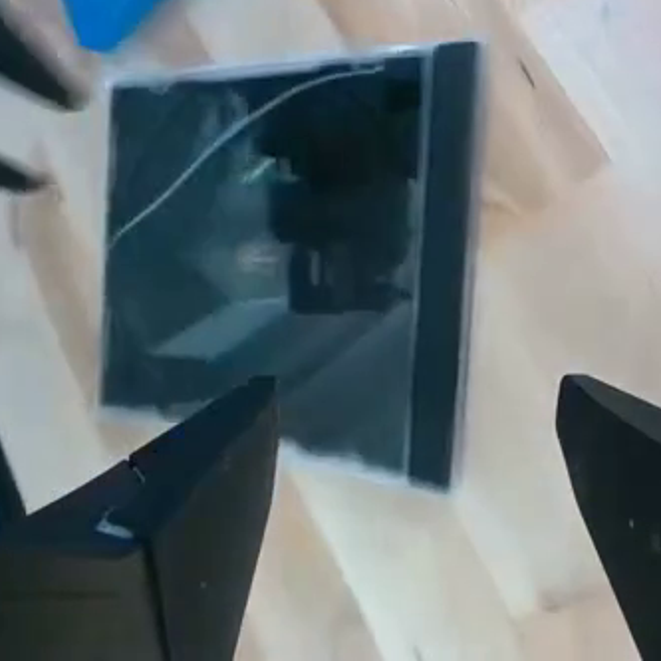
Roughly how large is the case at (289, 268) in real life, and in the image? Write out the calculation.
True size ~ 12.1 cm
Endpoints: (285, 439), (296, 62)
Apparent size = sqrt((296 - 285)**2 + (439 - 62)**2) = 377 px
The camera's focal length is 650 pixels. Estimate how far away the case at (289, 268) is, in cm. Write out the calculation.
Depth = focal length * true size / apparent size = 650 * 12.1 / 377 = 20.9 cm
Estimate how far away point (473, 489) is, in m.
0.18
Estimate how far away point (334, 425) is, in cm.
20.3
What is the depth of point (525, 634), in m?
0.18
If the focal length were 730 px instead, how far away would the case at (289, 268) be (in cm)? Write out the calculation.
Depth = focal length * true size / apparent size = 730 * 12.1 / 377 = 23.4 cm
